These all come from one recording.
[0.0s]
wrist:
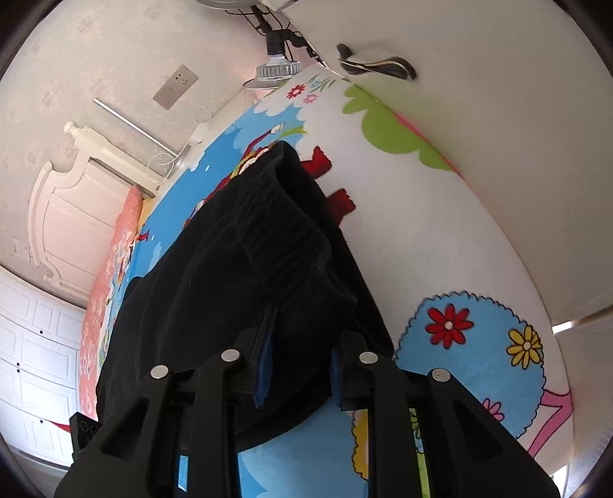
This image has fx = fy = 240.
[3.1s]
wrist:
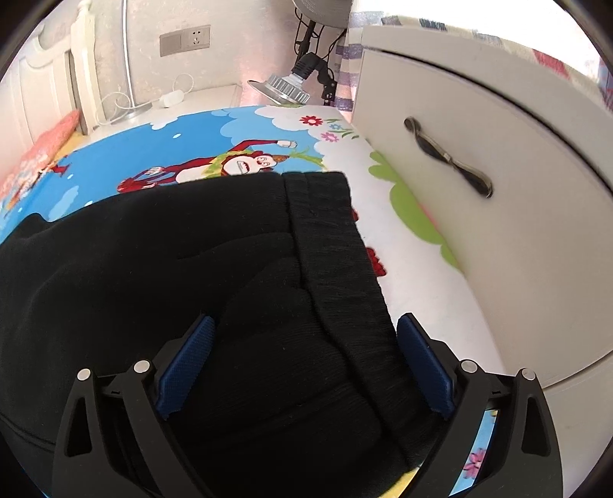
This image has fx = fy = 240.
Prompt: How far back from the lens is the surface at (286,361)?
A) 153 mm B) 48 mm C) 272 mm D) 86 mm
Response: D) 86 mm

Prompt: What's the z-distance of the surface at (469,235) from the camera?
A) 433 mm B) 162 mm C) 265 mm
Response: B) 162 mm

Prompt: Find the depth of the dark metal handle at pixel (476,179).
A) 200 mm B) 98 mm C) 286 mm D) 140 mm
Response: D) 140 mm

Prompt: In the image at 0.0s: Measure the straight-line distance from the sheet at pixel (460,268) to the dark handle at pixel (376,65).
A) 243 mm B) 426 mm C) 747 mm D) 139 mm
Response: D) 139 mm

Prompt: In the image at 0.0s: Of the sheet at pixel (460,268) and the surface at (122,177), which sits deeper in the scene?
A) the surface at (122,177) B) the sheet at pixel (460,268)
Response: A) the surface at (122,177)

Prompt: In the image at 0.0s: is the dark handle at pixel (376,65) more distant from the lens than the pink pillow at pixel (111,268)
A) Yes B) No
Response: B) No

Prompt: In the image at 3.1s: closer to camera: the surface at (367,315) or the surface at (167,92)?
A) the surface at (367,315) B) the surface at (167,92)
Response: A) the surface at (367,315)

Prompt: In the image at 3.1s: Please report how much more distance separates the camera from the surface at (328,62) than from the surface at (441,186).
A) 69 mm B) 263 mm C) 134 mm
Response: B) 263 mm

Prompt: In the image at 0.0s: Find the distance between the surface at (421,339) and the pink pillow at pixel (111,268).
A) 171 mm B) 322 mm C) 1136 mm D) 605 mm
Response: C) 1136 mm

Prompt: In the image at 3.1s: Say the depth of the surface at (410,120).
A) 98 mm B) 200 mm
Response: B) 200 mm

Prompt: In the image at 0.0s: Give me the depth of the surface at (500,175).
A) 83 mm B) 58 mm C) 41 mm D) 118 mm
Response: A) 83 mm

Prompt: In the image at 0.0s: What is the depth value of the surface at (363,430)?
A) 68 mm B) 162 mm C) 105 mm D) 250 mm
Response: C) 105 mm

